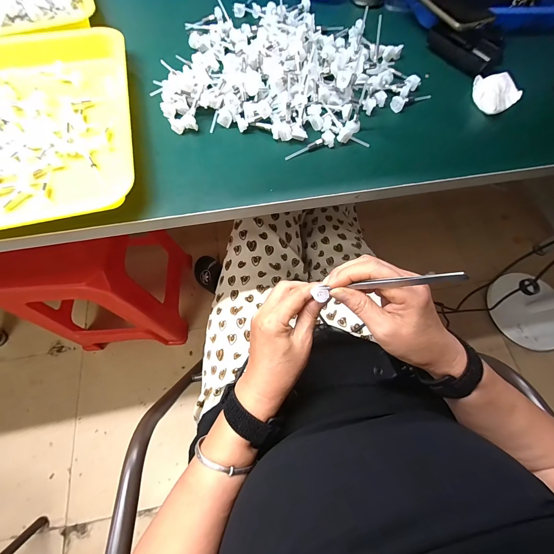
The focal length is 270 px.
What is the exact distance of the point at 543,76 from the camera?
41.8 centimetres

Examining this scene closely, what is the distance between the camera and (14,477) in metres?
0.815

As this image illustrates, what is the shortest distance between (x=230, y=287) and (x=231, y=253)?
2.49 inches

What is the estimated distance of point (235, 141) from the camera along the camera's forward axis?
35.3 cm

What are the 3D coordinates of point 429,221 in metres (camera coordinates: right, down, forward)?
(0.544, -0.197, 0.969)

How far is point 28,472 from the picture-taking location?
81.7cm

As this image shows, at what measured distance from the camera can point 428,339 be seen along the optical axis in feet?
0.775

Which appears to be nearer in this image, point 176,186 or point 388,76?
point 176,186

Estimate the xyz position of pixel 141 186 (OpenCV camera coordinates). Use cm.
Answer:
(-16.0, -10.7, 32.0)

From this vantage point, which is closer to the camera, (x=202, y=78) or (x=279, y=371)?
(x=279, y=371)

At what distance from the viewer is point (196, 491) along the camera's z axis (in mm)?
246

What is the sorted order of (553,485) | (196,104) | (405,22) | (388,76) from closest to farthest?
(553,485) → (196,104) → (388,76) → (405,22)

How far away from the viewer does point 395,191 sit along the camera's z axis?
0.332 m

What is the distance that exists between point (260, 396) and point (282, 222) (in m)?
0.313

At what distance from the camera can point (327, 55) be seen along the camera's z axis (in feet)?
1.257

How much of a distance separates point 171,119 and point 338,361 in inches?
15.33

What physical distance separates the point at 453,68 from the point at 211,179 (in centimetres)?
42.1

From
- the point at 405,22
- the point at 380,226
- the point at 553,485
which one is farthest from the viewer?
the point at 380,226

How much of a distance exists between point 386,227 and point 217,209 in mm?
926

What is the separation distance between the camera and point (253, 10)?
17.97 inches

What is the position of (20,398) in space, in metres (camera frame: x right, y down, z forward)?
(-0.859, 0.405, 0.907)

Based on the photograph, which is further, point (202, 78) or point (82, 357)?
point (82, 357)

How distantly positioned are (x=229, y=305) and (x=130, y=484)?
253 millimetres
